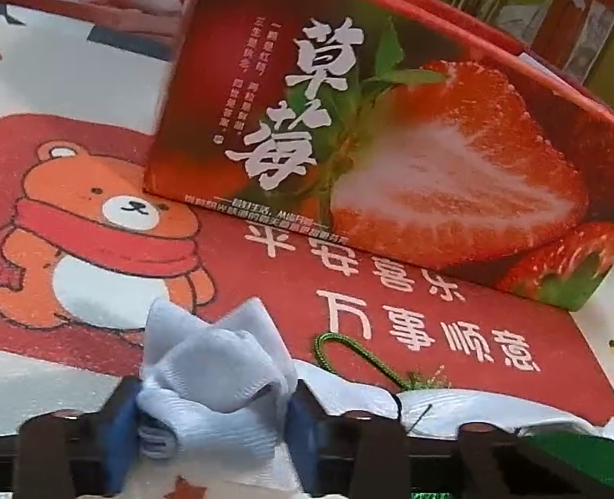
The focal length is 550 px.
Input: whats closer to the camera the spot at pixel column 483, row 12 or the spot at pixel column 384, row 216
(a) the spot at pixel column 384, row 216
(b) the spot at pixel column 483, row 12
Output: a
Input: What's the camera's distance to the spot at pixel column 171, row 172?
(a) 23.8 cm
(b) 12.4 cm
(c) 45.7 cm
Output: a
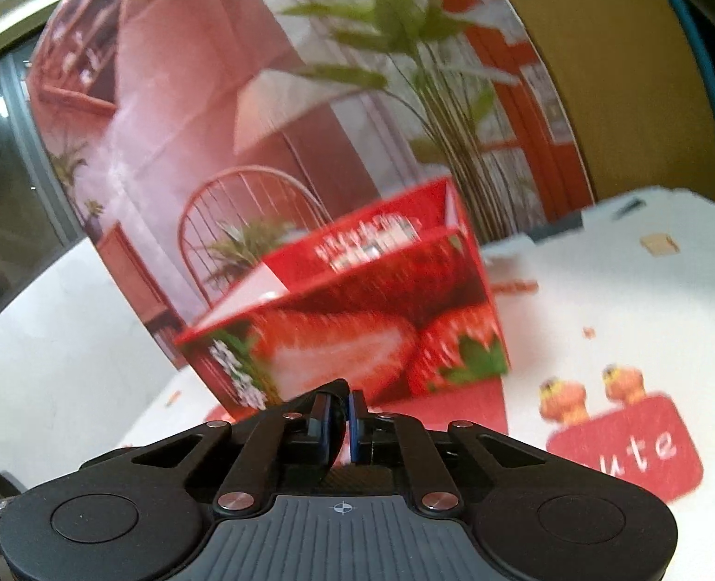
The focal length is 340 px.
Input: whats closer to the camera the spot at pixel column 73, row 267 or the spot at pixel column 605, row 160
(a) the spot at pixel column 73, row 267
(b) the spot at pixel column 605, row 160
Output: b
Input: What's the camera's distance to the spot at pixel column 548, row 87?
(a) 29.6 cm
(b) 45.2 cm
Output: b
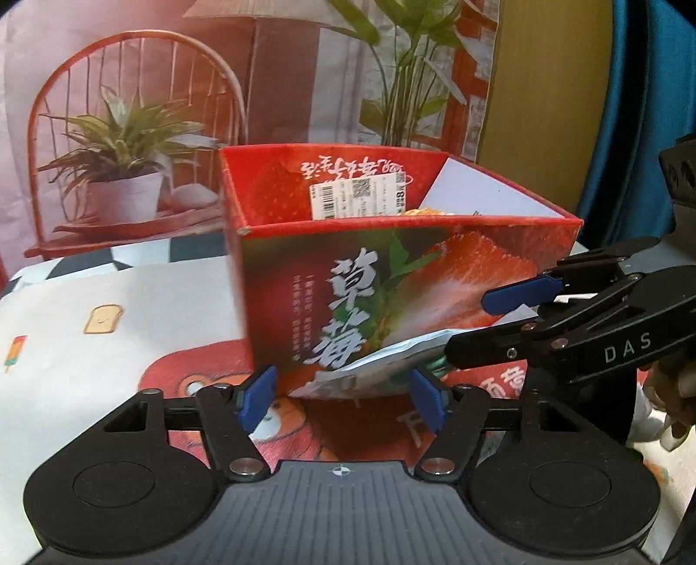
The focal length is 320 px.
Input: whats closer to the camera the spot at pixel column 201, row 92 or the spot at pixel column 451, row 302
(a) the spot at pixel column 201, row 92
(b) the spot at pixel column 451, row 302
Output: b
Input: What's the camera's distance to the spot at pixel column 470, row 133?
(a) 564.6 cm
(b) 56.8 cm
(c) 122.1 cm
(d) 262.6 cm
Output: b
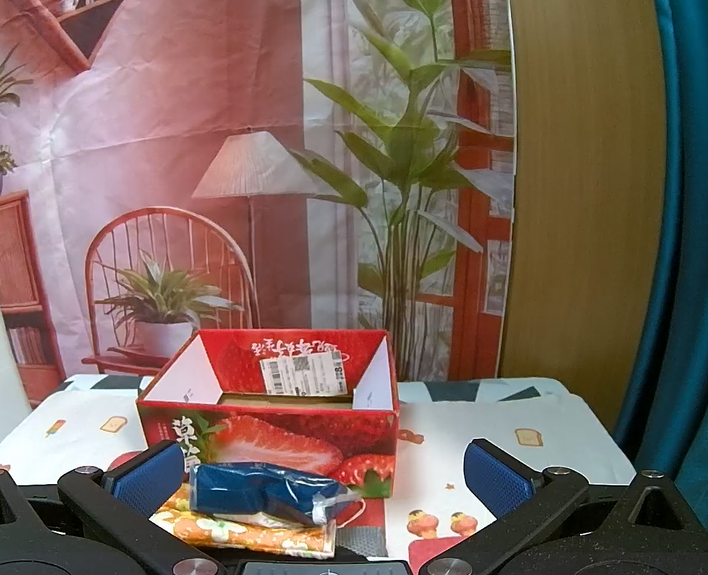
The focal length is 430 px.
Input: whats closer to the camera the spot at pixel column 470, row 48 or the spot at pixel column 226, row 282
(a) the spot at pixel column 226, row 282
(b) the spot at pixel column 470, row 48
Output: b
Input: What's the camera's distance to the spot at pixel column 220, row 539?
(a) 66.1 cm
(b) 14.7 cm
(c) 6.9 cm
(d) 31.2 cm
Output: d
